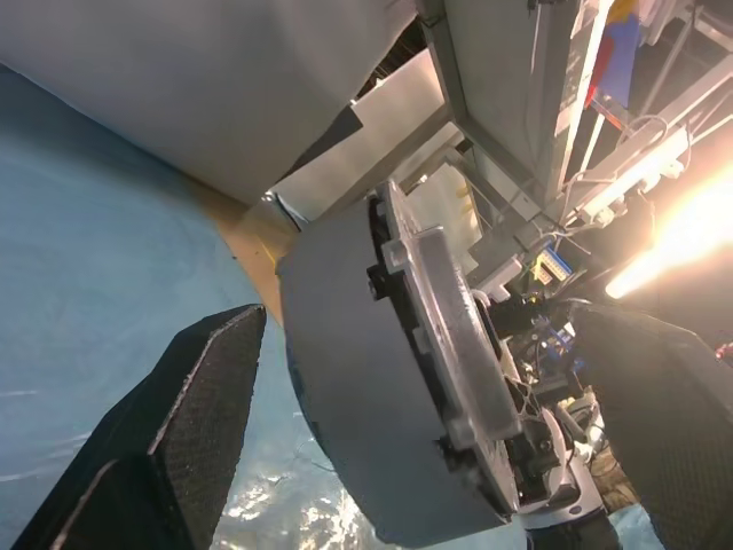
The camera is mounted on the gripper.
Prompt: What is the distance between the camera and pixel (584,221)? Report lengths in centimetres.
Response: Depth: 95.6 cm.

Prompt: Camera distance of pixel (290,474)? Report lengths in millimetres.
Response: Around 324 mm.

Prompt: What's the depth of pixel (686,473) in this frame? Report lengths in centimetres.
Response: Roughly 7.0 cm from the viewpoint.

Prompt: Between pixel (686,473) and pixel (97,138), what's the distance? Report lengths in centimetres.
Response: Just about 55.4 cm.

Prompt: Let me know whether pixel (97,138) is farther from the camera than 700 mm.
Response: no

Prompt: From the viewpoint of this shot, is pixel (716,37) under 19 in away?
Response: no

